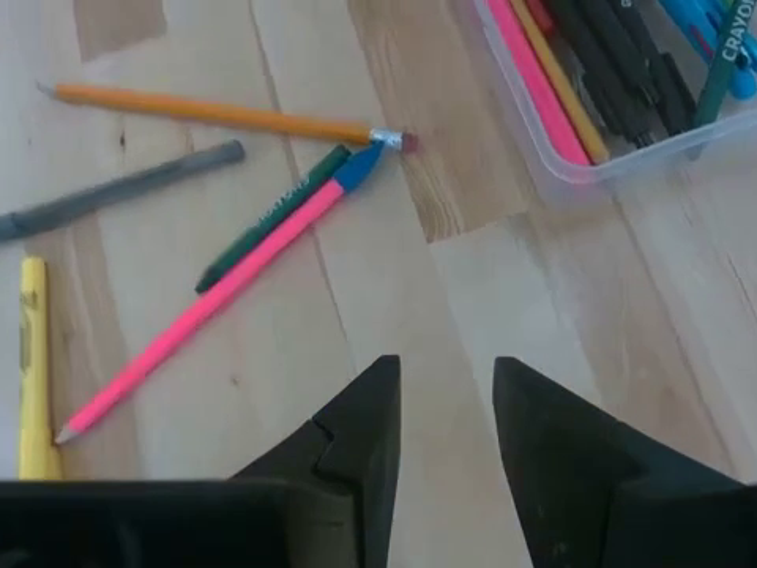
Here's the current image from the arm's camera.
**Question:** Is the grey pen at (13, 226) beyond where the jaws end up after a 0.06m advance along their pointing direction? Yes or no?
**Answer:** Yes.

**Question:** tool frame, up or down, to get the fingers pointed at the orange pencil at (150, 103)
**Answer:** Up.

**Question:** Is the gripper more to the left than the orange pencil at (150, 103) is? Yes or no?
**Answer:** No.

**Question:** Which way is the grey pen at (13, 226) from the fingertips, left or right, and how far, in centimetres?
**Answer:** 19.0cm to the left.

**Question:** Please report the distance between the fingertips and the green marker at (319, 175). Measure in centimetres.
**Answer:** 13.6cm.

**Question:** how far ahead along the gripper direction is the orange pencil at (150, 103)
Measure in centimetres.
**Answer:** 16.0cm.

